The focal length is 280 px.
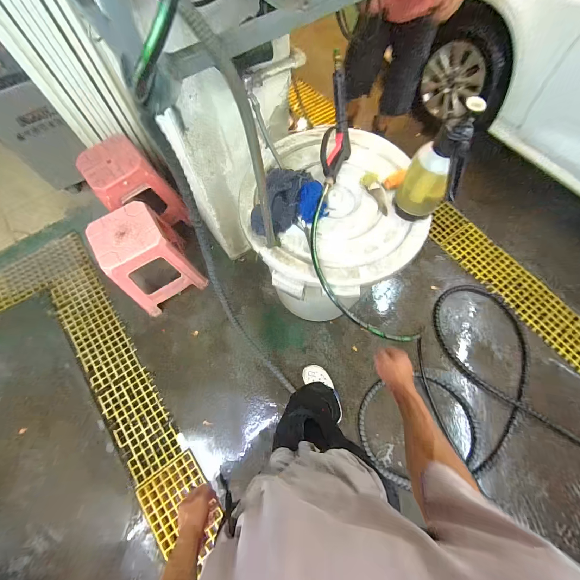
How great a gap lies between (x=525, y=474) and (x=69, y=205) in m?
2.71

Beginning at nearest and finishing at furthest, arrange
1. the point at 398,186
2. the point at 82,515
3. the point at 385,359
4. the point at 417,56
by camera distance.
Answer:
1. the point at 385,359
2. the point at 398,186
3. the point at 82,515
4. the point at 417,56

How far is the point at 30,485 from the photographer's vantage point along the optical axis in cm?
120.6

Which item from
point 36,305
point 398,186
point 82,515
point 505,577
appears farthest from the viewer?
point 36,305

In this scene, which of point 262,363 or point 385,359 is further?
point 262,363

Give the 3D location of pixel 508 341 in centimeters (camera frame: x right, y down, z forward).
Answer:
(110.3, 26.2, 138.9)

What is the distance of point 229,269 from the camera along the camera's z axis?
1587 millimetres

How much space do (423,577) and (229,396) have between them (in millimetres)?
1264

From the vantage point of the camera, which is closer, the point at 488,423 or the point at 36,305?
the point at 488,423

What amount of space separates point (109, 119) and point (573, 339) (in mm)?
2547

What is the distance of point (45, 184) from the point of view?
1592mm

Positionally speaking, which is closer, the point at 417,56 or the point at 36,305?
the point at 417,56

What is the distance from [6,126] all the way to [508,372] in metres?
2.62

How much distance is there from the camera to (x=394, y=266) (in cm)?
79.9

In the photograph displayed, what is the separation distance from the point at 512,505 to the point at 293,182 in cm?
154.7

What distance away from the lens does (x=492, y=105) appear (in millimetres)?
1570

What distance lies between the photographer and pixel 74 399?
1.33 metres

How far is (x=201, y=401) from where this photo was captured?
134.3 centimetres

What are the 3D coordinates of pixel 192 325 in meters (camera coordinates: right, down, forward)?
(-0.512, 0.185, 1.444)

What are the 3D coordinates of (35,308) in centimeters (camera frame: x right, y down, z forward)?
(-136.5, 10.1, 147.6)

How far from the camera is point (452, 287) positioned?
147.0 centimetres

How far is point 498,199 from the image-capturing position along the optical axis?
185.9 centimetres

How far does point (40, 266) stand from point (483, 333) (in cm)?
246.0
